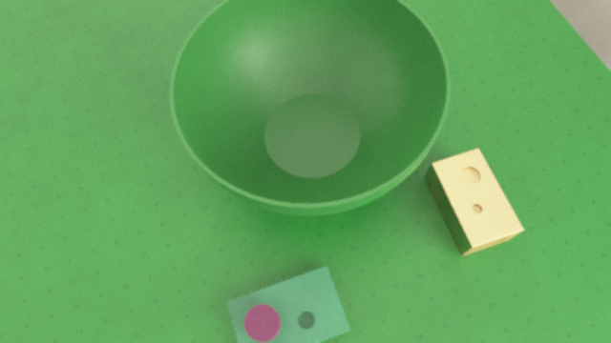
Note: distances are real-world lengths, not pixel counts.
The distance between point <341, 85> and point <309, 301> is 6.7 in.
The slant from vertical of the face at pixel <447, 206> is 1 degree.
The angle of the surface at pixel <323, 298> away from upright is 90 degrees.
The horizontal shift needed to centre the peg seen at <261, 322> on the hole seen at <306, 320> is 1.1 in.
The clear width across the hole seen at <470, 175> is 0.5 in.
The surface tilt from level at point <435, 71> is 82 degrees.
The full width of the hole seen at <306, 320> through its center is 0.4 in.
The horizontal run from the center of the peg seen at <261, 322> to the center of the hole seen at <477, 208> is 6.2 in.
